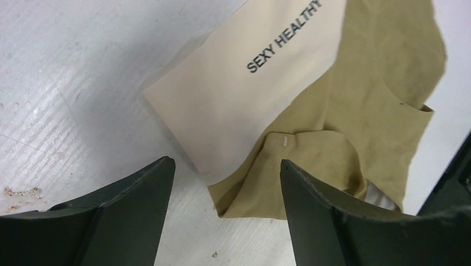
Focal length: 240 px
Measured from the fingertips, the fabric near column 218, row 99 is 4.1 cm away.
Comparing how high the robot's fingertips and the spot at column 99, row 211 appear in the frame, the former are higher.
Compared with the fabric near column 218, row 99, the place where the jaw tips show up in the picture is lower.
